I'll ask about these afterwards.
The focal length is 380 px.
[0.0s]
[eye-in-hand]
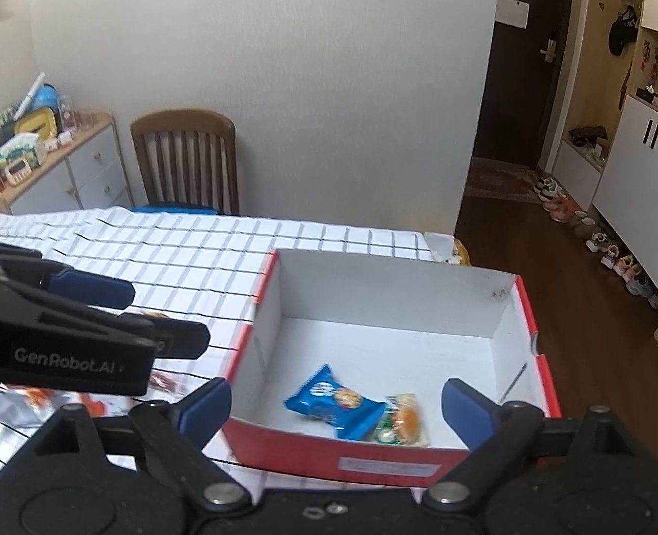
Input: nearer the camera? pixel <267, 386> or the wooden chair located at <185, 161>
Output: pixel <267, 386>
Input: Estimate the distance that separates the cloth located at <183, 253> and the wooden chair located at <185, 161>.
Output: 78.3 cm
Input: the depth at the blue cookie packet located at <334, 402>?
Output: 32.3 cm
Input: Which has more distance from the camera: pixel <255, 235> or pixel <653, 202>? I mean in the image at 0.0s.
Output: pixel <653, 202>
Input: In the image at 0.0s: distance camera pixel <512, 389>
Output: 33.5 cm
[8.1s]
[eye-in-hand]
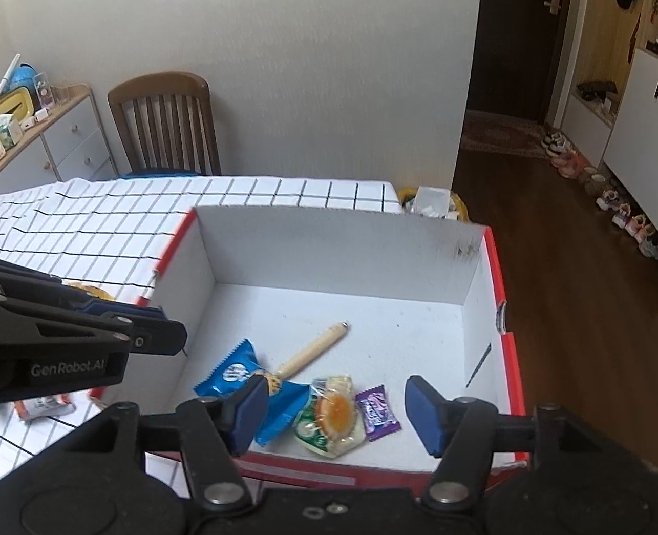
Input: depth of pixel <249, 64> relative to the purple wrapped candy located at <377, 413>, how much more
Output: 71.8 cm
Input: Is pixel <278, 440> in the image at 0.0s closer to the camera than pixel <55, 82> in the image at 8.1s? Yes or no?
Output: yes
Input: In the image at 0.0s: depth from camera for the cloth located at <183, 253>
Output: 56.0 cm
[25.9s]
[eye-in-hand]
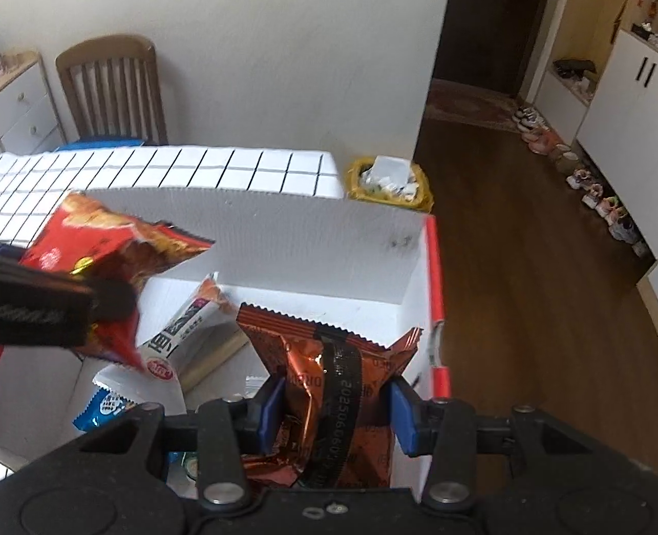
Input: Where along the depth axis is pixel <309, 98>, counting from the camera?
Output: 104.2 cm
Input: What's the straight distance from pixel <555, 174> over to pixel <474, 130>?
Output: 52.9 cm
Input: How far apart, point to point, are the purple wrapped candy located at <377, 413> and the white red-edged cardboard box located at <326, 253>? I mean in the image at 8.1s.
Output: 15.0 cm
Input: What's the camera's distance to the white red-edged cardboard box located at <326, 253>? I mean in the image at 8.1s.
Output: 35.2 cm
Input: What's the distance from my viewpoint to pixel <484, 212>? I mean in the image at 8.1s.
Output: 167.3 cm
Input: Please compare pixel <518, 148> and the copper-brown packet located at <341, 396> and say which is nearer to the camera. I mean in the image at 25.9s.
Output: the copper-brown packet located at <341, 396>
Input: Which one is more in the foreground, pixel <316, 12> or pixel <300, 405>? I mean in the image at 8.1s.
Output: pixel <300, 405>
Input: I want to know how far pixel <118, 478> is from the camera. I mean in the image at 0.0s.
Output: 5.2 cm
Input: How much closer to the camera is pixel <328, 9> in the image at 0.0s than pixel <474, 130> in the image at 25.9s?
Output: 109.5 cm
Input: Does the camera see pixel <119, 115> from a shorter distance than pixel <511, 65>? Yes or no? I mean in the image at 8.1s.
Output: yes
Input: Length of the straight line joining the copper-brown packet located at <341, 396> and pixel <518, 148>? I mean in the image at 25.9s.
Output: 226.8 cm
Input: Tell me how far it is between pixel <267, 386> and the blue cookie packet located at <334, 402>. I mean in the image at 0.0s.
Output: 9.0 cm
